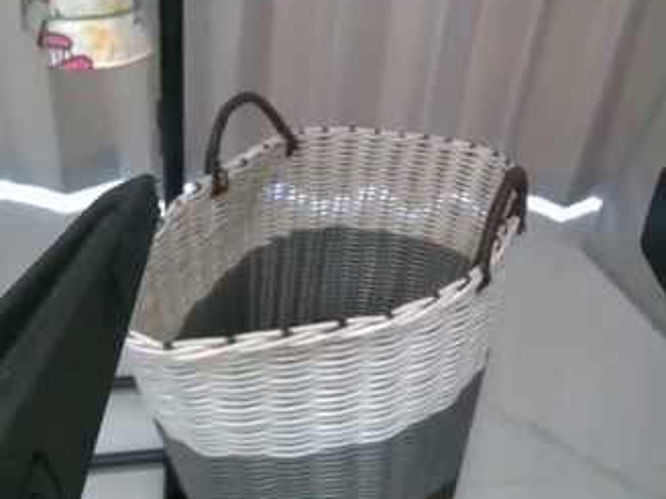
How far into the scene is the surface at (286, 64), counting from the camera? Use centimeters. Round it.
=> I'd say 134 centimeters.
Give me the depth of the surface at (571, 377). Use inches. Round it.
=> About 46 inches.
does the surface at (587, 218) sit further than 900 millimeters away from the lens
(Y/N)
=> Y.
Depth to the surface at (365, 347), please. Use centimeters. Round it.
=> Close to 53 centimeters.
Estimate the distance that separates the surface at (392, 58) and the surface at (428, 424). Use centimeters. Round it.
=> Approximately 93 centimeters.
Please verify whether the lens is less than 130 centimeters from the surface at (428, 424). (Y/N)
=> Y.
